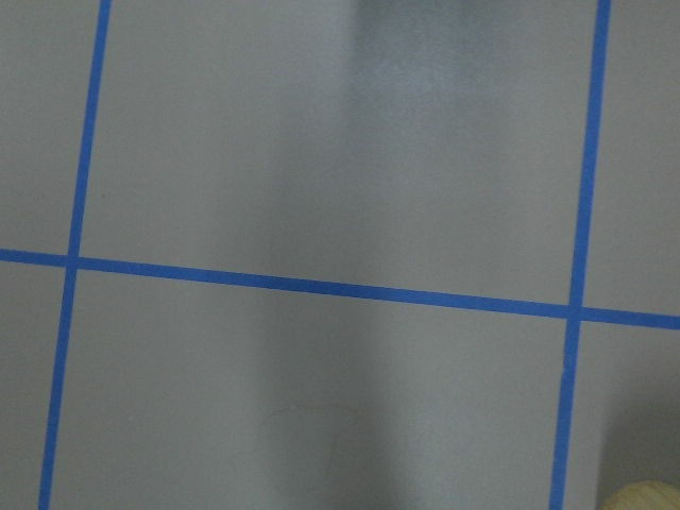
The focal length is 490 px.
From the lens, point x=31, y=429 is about 40.4 cm away.
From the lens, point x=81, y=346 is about 40.2 cm away.
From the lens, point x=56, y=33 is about 41.3 cm away.
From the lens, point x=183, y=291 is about 39.4 cm away.
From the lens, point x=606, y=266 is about 35.8 cm away.
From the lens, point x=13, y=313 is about 40.9 cm away.
